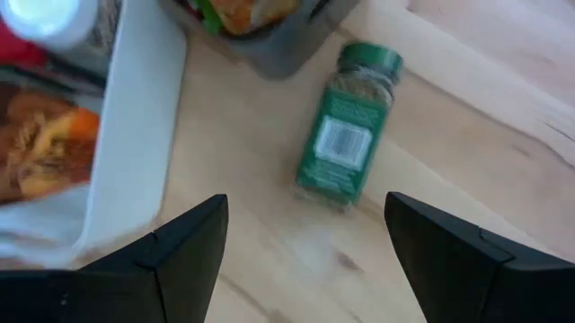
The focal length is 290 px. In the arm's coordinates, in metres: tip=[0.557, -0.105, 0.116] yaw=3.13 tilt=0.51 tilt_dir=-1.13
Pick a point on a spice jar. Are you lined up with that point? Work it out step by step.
Spice jar: at (358, 94)
Going straight down, the gripper lands at: (331, 201)
Error right in the picture ≈ 0.017 m
Error up in the picture ≈ 0.065 m
Picture right, in the arm's axes = (cos(yaw), sin(yaw)) = (cos(3.13), sin(3.13)) = (-1.000, 0.012)
Picture up, in the arm's axes = (-sin(yaw), cos(yaw)) = (-0.012, -1.000)
Move = error right * picture right + error up * picture up = 0.017 * (-1.000, 0.012) + 0.065 * (-0.012, -1.000) = (-0.018, -0.065) m
Target = tip + move = (0.557, -0.105) + (-0.018, -0.065) = (0.539, -0.170) m
Length of the move = sqrt((-0.018)^2 + (-0.065)^2) = 0.067 m
Lined up (within 0.02 m)? 0.067 >= 0.02, so no
